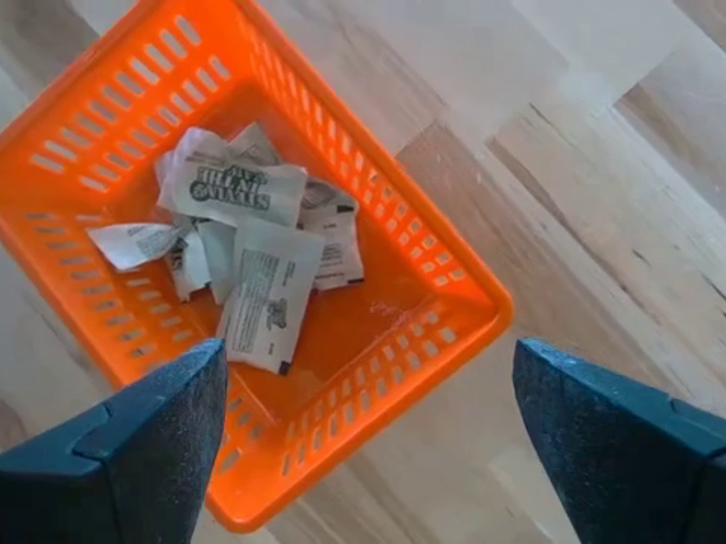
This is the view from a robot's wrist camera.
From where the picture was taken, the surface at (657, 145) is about 202 millimetres away.
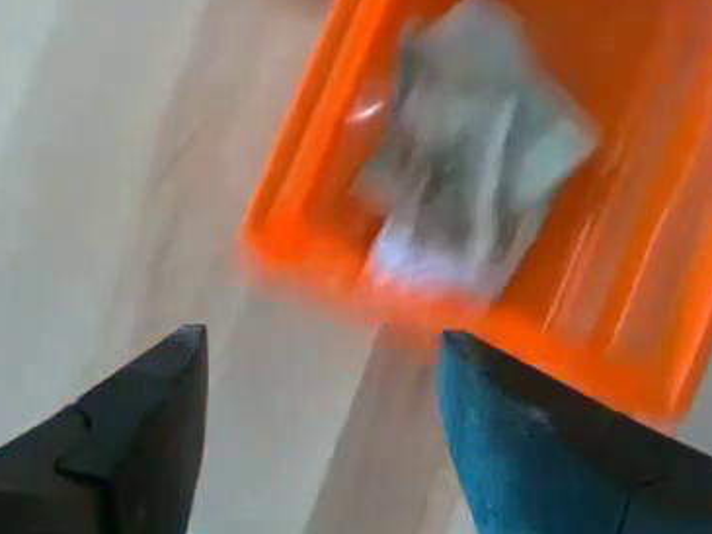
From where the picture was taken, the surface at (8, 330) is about 190 millimetres away.
